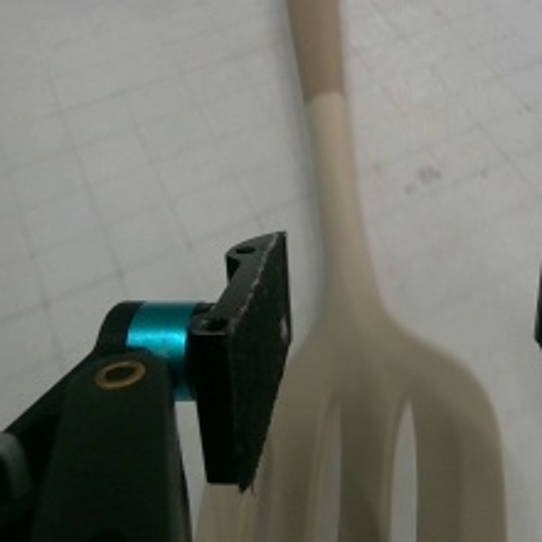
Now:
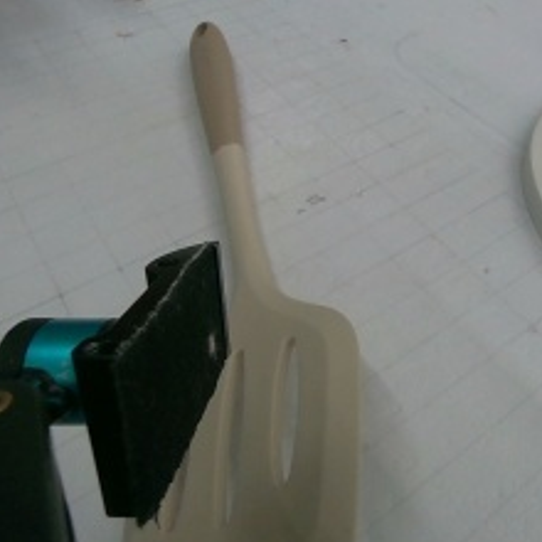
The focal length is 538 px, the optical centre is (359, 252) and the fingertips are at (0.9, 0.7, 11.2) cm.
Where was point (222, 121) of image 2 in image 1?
[321, 60]
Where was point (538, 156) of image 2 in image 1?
out of view
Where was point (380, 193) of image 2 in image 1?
[510, 174]
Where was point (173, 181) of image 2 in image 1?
[256, 132]
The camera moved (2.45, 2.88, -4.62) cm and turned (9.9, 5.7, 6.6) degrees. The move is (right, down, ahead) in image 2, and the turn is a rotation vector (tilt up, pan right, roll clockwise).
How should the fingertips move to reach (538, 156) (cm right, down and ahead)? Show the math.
Match in image 1: out of view, so can't triangulate
Depth by eye ~ 25.9 cm
Right of the camera = (x - centre x) * depth / focal length = (538 - 359) * 25.9 / 538 = 8.6 cm
Down from the camera = (y - centre y) * depth / focal length = (156 - 252) * 25.9 / 538 = -4.6 cm
From the fingertips = (right, down, depth) - fingertips = (8.6, -4.6, 25.9) - (0.9, 0.7, 11.2) = (7.7, -5.3, 14.7) cm
Between the fingers? no
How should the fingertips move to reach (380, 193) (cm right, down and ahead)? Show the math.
Match in image 1: (510, 174)
Lens distortion: small
Corrected for the turn = (510, 174) rotated by (-9.9, -5.7, -6.6) degrees = (448, 255)
Disparity in x = 448 - 380 = 68 px
Pixels from centre = 448 - 359 = 89 px
Depth = (focal length * move right - pixels from centre * move ahead) / disparity = (538 * 2.45 - 89 * (-4.62)) / 68 = (1318.1 - (-411.18)) / 68 = 1729.28 / 68 = 25.4 cm
Right of the camera = (x - centre x) * depth / focal length = (380 - 359) * 25.4 / 538 = 1.0 cm
Down from the camera = (y - centre y) * depth / focal length = (193 - 252) * 25.4 / 538 = -2.8 cm
From the fingertips = (right, down, depth) - fingertips = (1.0, -2.8, 25.4) - (0.9, 0.7, 11.2) = (0.1, -3.5, 14.2) cm
Between the fingers? no
